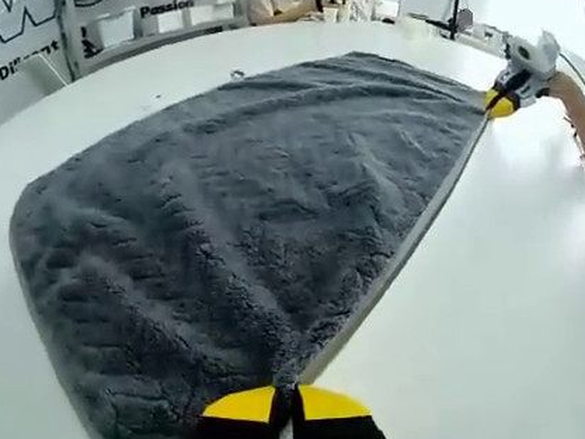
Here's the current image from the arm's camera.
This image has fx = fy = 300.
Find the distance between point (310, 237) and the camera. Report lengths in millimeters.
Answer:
174 mm.
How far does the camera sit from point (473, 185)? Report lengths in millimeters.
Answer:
230 mm.
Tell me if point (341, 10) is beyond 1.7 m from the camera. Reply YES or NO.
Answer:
NO.
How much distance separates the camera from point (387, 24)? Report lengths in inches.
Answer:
58.7 in.
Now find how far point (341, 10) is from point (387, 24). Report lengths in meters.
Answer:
0.465 m.
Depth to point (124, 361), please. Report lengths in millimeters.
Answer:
114 mm.
